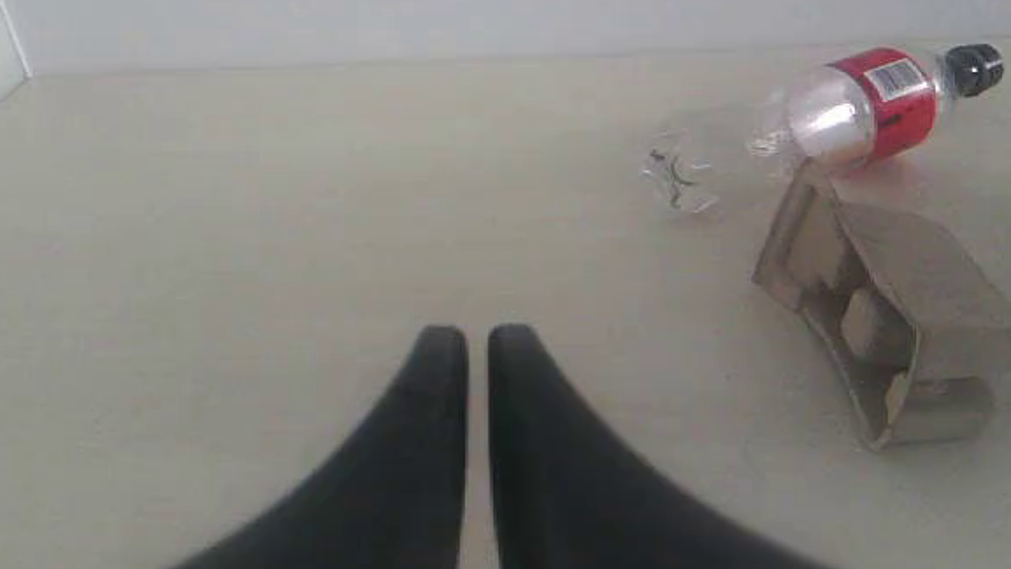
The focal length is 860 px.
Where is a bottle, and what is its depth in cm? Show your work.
Pixel: (864, 108)
Endpoints: (655, 180), (1000, 60)
Size in the image = sqrt((1000 - 655)^2 + (180 - 60)^2) = 365 px
True size ≈ 21.3 cm
Distance from the camera = focal length * true size / size in the image = 860 * 21.3 / 365 = 50.2 cm
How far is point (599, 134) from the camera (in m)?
0.568
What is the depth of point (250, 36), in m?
0.677
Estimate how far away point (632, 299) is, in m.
0.427
